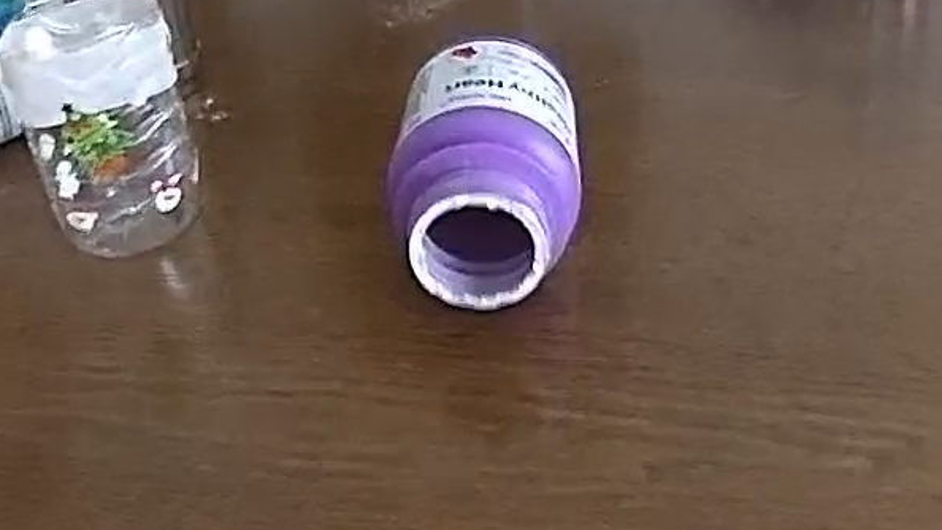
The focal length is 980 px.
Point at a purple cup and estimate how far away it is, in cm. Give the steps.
Pixel: (482, 176)
Endpoints: (386, 175), (581, 175)
Span in pixels = 581 - 386 = 195 px
Actual span ≈ 6.0 cm
Depth = focal length · actual span / span in pixels = 980 · 6.0 / 195 = 30.2 cm
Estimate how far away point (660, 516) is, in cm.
23.9
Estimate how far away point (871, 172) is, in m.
0.344
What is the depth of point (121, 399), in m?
0.307
